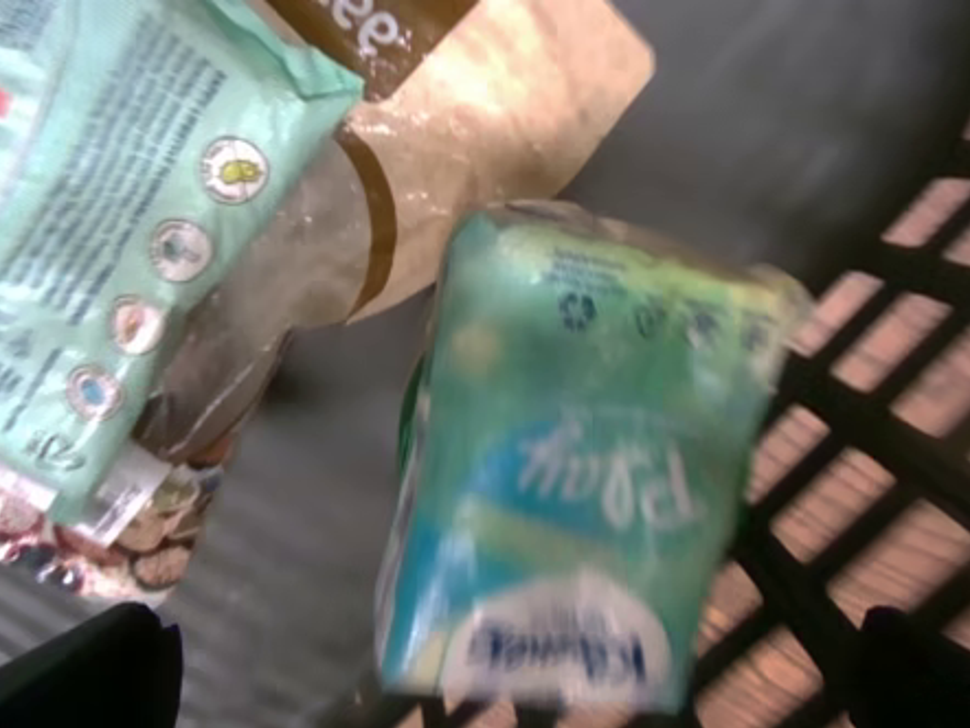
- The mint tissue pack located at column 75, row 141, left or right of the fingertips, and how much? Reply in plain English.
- 9.2 centimeters left, more or less.
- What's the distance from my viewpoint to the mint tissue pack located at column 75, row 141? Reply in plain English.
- Looks like 15.9 centimeters.
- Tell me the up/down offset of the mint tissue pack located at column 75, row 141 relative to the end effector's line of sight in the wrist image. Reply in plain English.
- Around 5.4 centimeters up, I think.
